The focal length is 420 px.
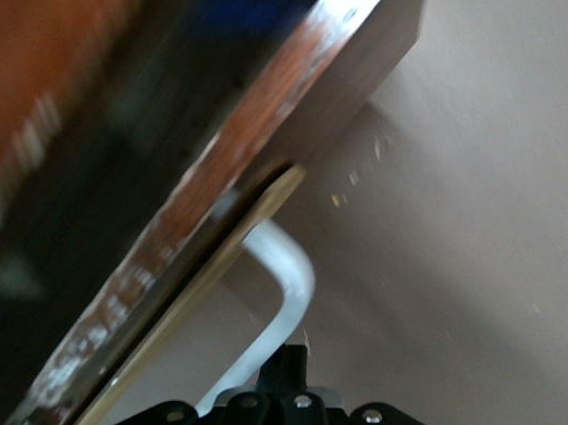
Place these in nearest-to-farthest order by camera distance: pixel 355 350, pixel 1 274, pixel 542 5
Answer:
pixel 1 274 < pixel 542 5 < pixel 355 350

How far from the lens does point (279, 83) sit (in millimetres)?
104

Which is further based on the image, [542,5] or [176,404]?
[542,5]

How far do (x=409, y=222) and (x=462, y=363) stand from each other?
0.332 ft

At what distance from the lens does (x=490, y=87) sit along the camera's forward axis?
246 millimetres

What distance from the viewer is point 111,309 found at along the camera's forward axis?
0.123 metres

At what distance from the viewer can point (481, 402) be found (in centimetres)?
27.2

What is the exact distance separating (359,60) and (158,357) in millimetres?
285

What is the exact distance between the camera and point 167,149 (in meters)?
0.112

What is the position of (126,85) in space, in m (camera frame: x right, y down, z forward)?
(-0.031, -0.025, 0.086)

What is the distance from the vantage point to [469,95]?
0.819 ft

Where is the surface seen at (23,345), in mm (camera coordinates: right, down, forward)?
(-79, 40, 132)

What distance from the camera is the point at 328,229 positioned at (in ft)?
0.930

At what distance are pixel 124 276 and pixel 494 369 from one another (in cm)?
24.9

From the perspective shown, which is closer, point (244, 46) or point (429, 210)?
point (244, 46)

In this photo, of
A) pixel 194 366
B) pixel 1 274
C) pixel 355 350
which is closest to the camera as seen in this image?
pixel 1 274

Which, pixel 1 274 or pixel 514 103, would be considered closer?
pixel 1 274

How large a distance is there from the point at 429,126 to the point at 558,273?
0.121 metres

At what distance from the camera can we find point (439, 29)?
0.818 feet

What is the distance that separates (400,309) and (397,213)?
0.065 m

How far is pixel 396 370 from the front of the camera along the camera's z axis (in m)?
0.284

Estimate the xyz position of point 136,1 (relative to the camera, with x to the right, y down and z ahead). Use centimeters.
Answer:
(-2.5, -3.7, 7.4)

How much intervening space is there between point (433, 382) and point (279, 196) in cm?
19.8
